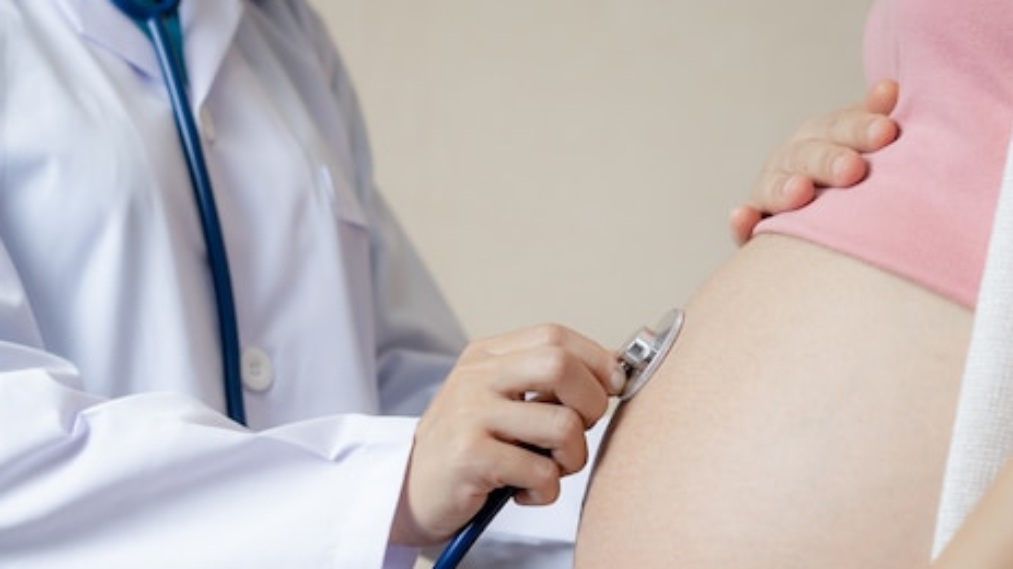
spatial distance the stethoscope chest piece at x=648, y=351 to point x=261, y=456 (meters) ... 0.176
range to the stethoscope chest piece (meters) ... 1.075
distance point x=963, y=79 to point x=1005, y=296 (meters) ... 0.136
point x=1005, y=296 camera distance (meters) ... 0.913
